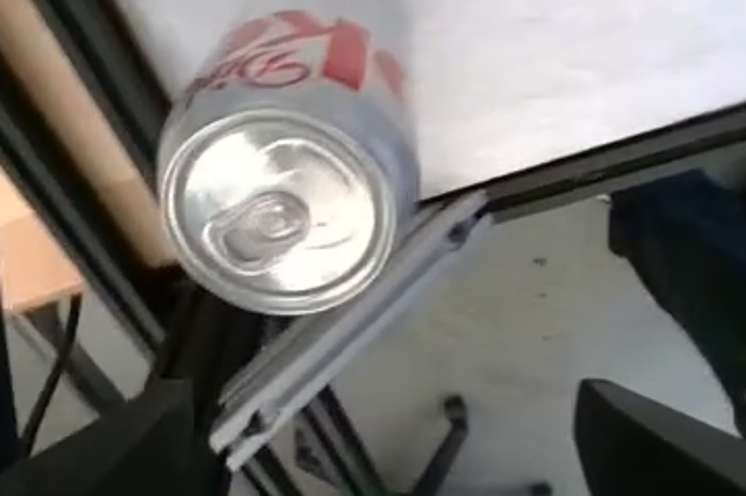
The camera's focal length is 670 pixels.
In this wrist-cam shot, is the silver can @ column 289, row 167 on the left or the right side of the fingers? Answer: With the gripper as reference, the silver can @ column 289, row 167 sits to the left.
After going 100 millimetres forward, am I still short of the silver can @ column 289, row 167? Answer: No.
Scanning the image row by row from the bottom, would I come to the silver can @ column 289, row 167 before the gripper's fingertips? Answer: No.
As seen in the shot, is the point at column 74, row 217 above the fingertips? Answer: Yes.
